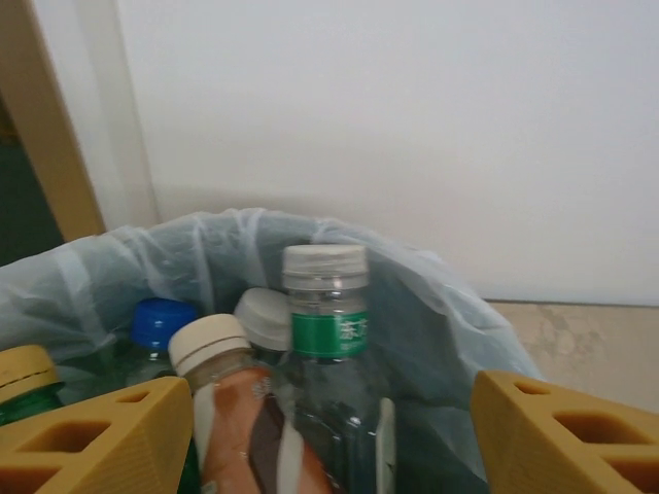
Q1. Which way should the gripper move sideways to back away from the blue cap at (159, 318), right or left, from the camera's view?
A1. right

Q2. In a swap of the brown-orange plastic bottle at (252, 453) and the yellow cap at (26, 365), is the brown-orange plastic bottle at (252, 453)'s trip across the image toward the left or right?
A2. left

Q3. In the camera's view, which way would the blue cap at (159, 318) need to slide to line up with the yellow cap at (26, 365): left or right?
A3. left

